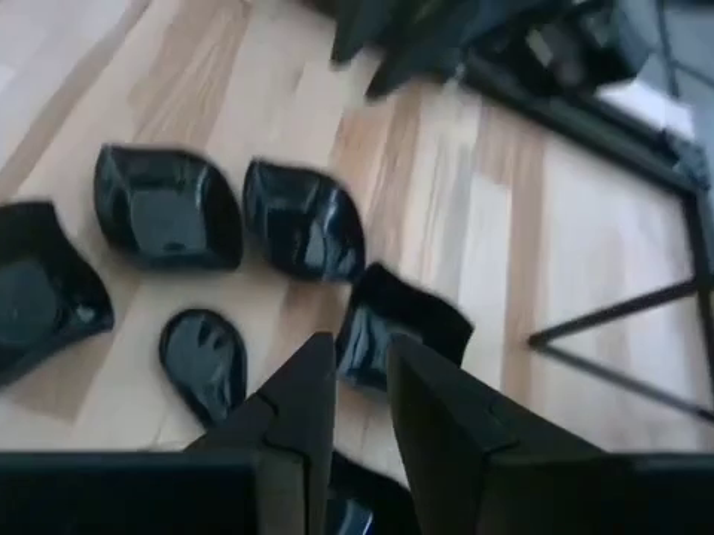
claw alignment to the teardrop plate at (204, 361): Left 0.075 m, down 0.094 m.
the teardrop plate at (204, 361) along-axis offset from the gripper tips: 0.148 m.
